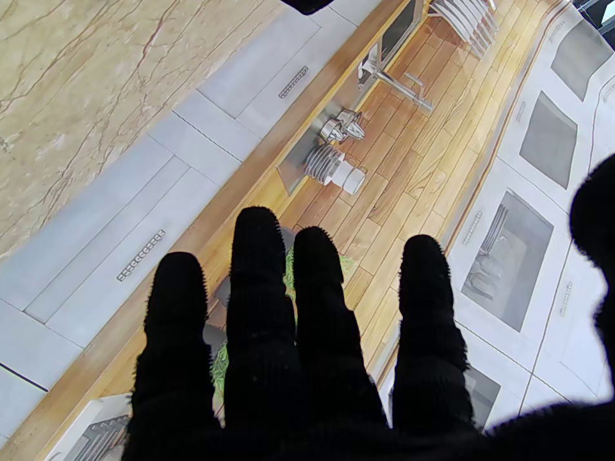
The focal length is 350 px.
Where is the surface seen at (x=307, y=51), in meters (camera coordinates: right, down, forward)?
(0.001, -0.303, 0.591)

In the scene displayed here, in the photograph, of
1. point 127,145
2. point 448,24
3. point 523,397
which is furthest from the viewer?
point 448,24

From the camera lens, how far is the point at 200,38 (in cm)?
40.5

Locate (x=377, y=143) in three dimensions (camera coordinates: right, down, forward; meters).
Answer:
(0.116, -0.143, 0.571)

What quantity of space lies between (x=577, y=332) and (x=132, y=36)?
748 mm

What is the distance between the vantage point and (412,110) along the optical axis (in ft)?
1.978

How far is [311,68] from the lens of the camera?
23.06 inches

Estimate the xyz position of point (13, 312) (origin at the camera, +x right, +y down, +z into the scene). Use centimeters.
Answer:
(-31.8, 8.8, 39.6)

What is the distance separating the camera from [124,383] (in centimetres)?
41.9

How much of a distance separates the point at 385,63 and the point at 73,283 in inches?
23.02

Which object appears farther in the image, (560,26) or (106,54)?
(560,26)

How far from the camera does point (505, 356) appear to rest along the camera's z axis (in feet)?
1.715

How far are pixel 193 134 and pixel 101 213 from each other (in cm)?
15.9

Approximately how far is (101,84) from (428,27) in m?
0.609

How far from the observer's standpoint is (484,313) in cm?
53.3

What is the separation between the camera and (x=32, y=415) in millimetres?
380

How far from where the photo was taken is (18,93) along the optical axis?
24.4 centimetres

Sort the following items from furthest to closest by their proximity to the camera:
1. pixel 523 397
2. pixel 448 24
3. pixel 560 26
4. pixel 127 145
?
pixel 560 26 > pixel 448 24 > pixel 523 397 > pixel 127 145

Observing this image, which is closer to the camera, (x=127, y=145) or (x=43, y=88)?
(x=43, y=88)

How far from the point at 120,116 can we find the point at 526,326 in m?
0.639

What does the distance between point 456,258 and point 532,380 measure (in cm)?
22.1

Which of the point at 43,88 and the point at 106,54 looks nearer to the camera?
the point at 43,88

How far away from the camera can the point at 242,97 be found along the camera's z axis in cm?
54.0
